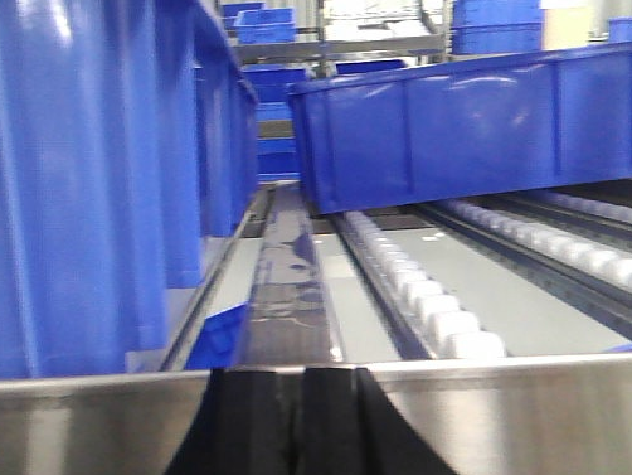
Please identify which of the surface at 621,466 and the surface at 248,426 is nearest the camera.
Answer:
The surface at 248,426
Depth of the surface at 203,148 from the viewer, in centimeters?
Answer:
49.1 cm
Estimate the camera's range to the surface at 496,11. (Unit: centimeters)
Answer:
255.1 cm
Estimate the distance from the camera to the surface at 45,114. (Unit: centimeters)
Answer:
19.3 cm
Farther one, the surface at 372,274 or the surface at 297,326?
Answer:
The surface at 372,274
